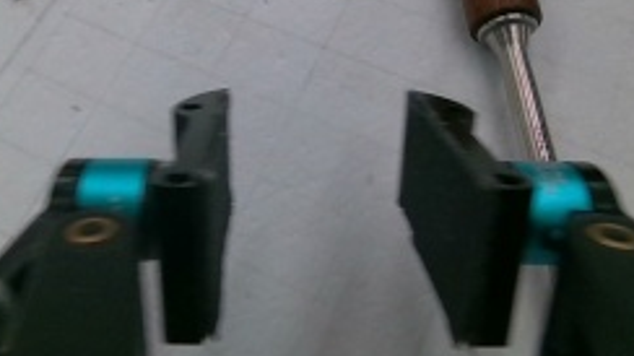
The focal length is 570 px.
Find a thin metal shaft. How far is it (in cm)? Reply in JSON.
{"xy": [505, 35], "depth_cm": 13.6}
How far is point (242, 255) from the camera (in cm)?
13.0
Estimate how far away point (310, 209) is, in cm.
13.3
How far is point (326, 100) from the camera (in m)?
0.145
